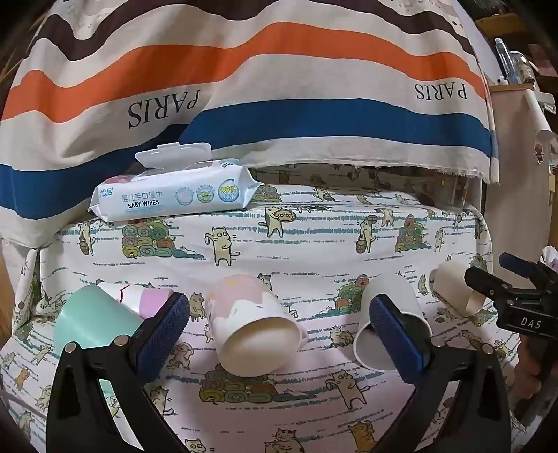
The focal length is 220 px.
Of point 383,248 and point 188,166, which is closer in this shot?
point 188,166

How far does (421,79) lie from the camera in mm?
278

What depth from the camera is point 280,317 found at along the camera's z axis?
17.8 cm

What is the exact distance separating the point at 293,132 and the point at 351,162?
0.103m

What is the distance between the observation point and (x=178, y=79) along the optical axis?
219 mm

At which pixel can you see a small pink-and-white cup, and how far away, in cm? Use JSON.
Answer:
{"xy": [139, 296], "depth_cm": 20.7}

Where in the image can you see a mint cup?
(90, 320)

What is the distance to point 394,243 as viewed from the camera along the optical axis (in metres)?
0.310

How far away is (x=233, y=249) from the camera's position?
0.260 meters

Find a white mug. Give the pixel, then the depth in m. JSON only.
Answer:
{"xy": [388, 285], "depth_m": 0.231}

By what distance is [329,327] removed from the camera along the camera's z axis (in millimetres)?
268

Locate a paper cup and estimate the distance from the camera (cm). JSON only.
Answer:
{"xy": [456, 289], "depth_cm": 26.2}

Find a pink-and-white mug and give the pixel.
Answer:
(250,328)

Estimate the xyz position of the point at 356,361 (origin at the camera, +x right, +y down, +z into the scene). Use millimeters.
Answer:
(91, 148, 203)

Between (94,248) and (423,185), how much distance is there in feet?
2.344

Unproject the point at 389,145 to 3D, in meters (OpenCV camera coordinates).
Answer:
(0.189, -0.148, 0.305)

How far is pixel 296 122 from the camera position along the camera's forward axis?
304mm

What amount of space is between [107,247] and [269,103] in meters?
0.307

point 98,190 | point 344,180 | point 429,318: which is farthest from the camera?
point 344,180

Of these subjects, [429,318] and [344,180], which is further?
[344,180]

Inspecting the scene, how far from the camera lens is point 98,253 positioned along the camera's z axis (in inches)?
8.50

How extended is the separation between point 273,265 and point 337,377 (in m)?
0.161
